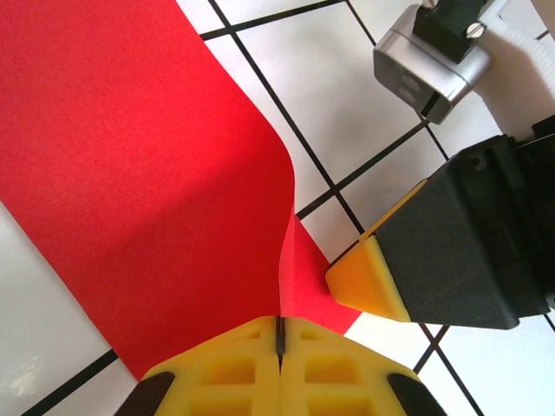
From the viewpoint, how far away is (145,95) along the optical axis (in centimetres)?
14.7

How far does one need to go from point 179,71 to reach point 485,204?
0.139 meters

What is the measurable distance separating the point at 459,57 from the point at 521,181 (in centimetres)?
5.0

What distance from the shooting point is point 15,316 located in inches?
4.26

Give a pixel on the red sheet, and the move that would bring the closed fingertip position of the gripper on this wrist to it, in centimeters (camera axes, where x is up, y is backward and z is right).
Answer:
[148,173], offset (4.9, -4.6, -5.3)

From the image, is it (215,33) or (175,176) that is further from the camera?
(215,33)

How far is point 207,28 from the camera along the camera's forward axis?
17.2 cm

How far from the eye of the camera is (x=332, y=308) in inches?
6.39

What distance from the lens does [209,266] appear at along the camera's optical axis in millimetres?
141

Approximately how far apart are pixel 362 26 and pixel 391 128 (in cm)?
7.6

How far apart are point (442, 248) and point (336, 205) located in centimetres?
6.7

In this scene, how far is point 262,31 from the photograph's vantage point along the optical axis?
188mm

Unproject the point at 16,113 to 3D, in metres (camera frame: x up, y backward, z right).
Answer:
(0.035, -0.123, -0.094)

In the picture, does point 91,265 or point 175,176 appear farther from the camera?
point 175,176

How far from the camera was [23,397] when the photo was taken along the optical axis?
0.342 ft

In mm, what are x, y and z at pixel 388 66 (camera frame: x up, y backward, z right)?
(62, -148, 49)

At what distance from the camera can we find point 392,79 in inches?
6.14

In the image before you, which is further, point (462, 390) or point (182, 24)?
point (462, 390)
